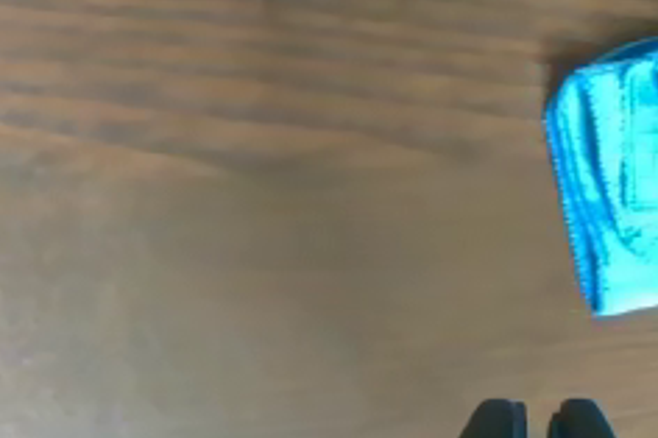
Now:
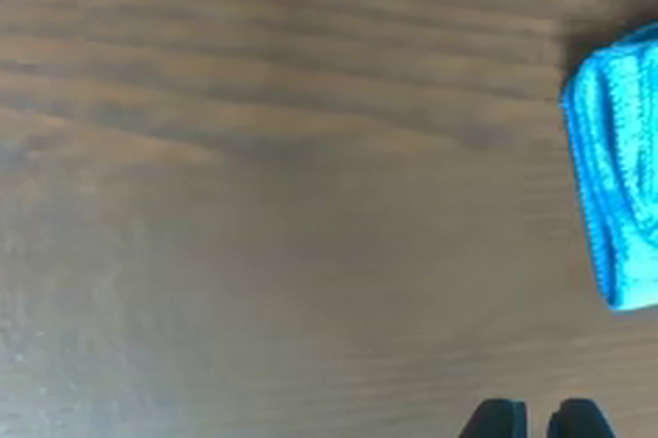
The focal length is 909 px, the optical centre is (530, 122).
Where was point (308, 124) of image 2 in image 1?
[300, 140]
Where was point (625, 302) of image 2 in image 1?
[607, 307]
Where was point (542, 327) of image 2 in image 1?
[526, 333]
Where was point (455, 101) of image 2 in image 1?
[441, 118]
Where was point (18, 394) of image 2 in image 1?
[25, 397]
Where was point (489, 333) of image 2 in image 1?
[475, 338]
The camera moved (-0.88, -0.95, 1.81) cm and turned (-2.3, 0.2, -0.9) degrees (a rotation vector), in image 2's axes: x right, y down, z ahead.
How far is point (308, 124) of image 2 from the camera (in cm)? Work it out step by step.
Match in image 1: (300, 140)
Lens distortion: small
Without the rotation = (300, 140) rotated by (2.3, -0.2, 0.9) degrees = (297, 100)
Parallax in y = 100 - 124 = -24 px
Pixels from centre = 100 - 122 = -22 px
Depth = (focal length * move down - pixels from centre * move ahead) / parallax = (909 * (-0.95) - (-22) * 1.81) / (-24) = (-863.55 - (-39.82)) / (-24) = -823.73 / (-24) = 34.3 cm
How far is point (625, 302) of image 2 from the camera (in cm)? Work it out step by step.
Match in image 1: (607, 307)
Lens distortion: small
Without the rotation = (607, 307) rotated by (2.3, -0.2, 0.9) degrees = (601, 270)
Parallax in y = 270 - 302 = -32 px
Pixels from centre = 270 - 122 = 148 px
Depth = (focal length * move down - pixels from centre * move ahead) / parallax = (909 * (-0.95) - 148 * 1.81) / (-32) = (-863.55 - 267.88) / (-32) = -1131.43 / (-32) = 35.4 cm
